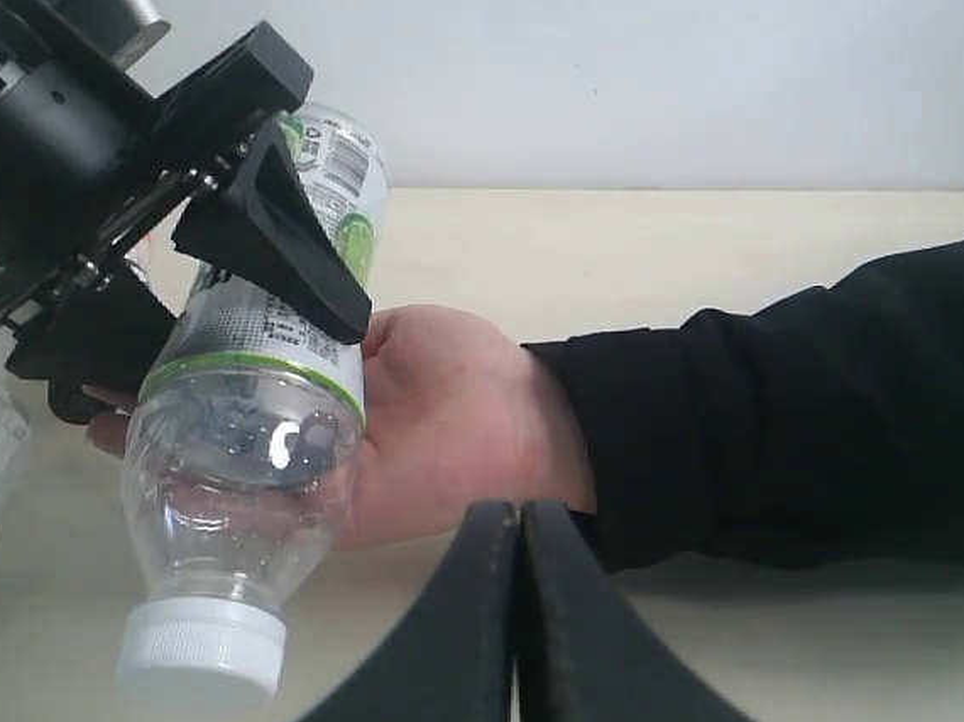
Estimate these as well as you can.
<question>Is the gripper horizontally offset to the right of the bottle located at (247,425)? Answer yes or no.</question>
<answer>Yes</answer>
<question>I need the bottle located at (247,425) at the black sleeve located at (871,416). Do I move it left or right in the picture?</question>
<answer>Right</answer>
